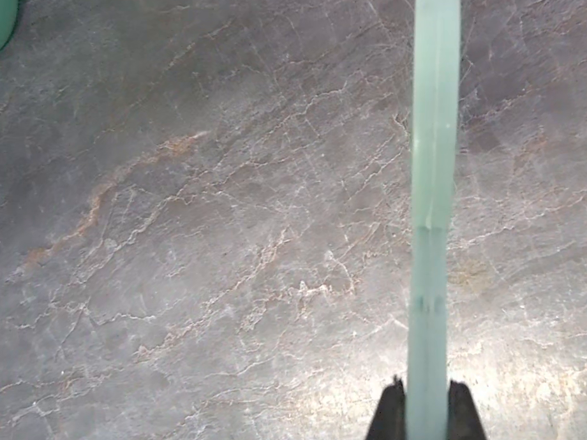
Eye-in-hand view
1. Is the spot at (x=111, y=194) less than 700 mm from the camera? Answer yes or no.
yes
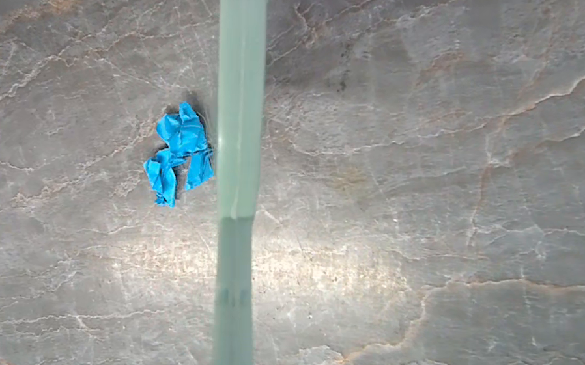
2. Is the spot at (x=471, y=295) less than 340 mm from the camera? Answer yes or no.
yes
